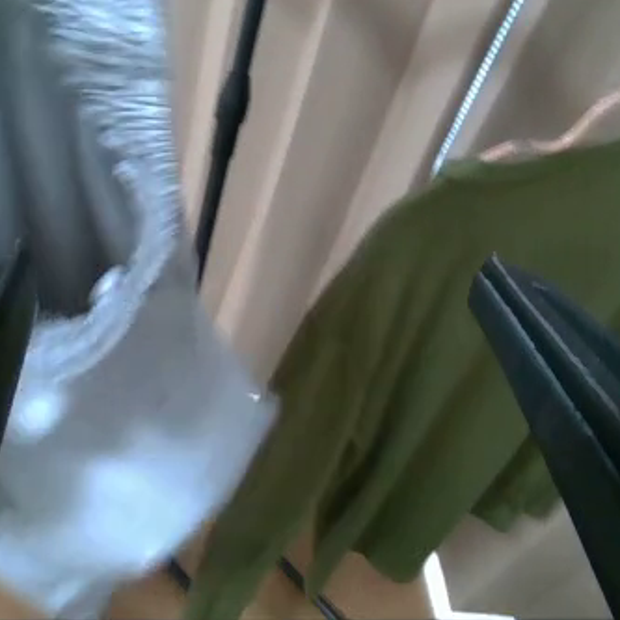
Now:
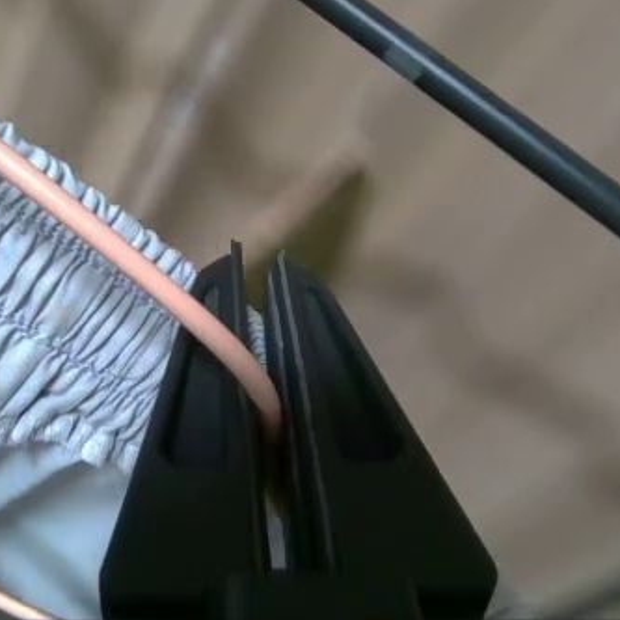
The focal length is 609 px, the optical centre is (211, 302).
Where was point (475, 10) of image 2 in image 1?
out of view
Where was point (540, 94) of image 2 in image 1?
out of view
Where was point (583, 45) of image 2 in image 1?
out of view
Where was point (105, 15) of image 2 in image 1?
out of view
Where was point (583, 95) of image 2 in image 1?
out of view
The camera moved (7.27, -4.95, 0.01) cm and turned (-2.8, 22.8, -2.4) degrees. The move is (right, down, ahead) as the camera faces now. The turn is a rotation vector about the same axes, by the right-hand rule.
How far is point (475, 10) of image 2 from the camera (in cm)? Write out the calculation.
In image 1: out of view, so can't triangulate
Depth by eye ≈ 55.5 cm
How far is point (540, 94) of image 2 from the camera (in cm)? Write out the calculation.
In image 1: out of view, so can't triangulate
Depth by eye ≈ 57.0 cm
